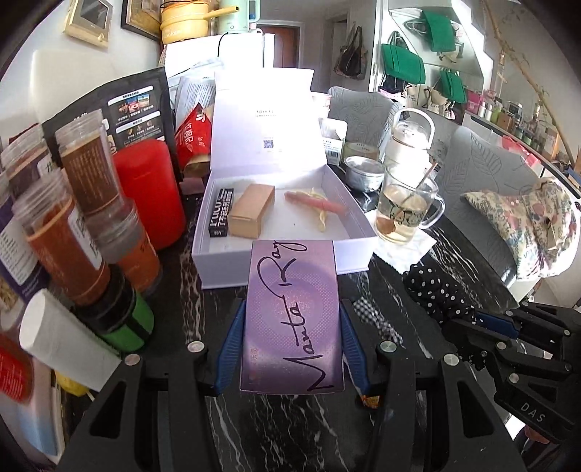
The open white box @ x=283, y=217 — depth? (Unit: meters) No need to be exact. Roughly 0.37 meters.
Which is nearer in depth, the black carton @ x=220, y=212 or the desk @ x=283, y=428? The desk is closest.
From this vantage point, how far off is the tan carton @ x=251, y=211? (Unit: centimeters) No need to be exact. It's 31 centimeters away.
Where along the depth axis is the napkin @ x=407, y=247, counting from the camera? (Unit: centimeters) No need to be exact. Its depth is about 33 centimeters.
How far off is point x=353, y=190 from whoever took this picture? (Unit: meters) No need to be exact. 0.46 meters, roughly.
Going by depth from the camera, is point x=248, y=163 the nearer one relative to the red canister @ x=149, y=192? No
